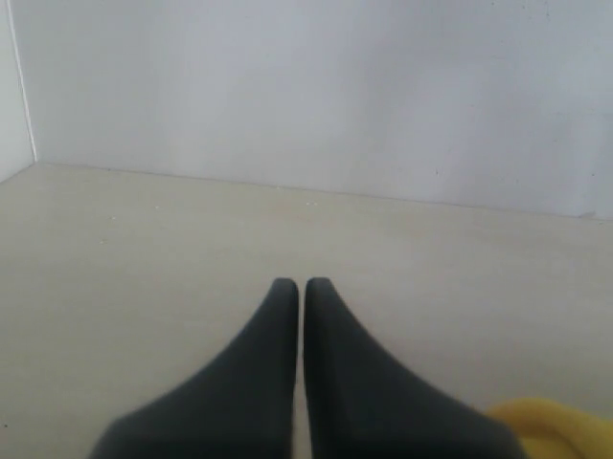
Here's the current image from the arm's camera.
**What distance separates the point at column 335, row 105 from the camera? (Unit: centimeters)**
About 64.8 cm.

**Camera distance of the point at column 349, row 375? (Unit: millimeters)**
The depth is 73 mm.

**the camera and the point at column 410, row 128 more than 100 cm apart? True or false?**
false

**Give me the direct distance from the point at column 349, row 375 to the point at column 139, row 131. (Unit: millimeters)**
691 mm

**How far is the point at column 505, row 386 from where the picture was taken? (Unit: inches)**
Close to 15.0 in.

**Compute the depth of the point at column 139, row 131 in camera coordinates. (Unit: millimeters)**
Looks like 701 mm.

